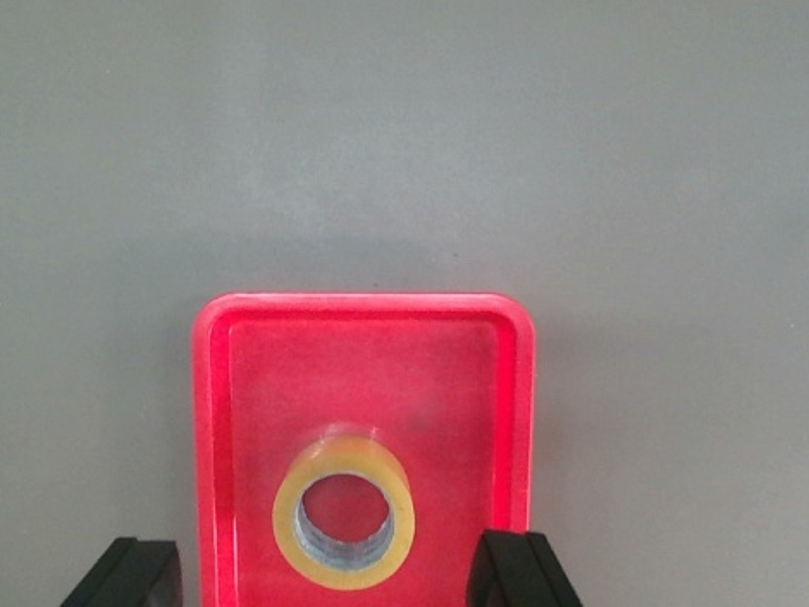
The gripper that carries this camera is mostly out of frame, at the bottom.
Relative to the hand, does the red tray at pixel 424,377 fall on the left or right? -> right
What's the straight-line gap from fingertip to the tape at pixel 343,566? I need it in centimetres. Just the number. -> 38.3
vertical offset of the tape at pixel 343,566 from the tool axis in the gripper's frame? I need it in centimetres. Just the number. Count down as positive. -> 16.3
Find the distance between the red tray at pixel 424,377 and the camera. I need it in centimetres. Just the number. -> 54.6
